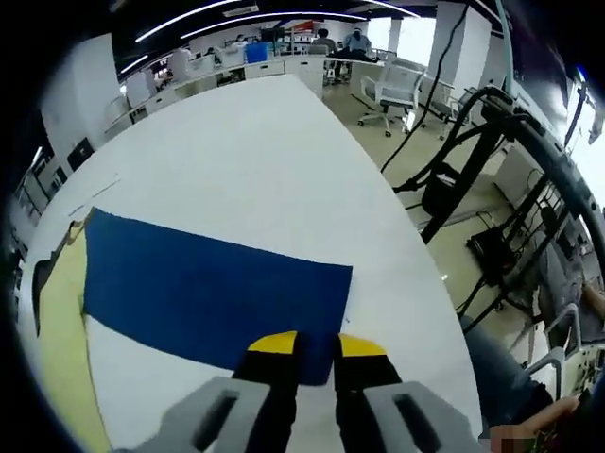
The point at x=374, y=226 or the point at x=313, y=126, which one's closer?
the point at x=374, y=226
Ranking the point at x=231, y=87 and the point at x=340, y=141 by distance from the camera, which comes out farther?
the point at x=231, y=87
Camera distance of the point at x=248, y=245?
approx. 0.150 m
Based on this photo, what's the distance between the point at x=362, y=202 and the point at x=195, y=277?
approx. 0.155 m
Quick one: depth of the point at x=362, y=202?
approx. 0.176 m
Depth reading at the point at x=195, y=277?
approx. 0.129 m
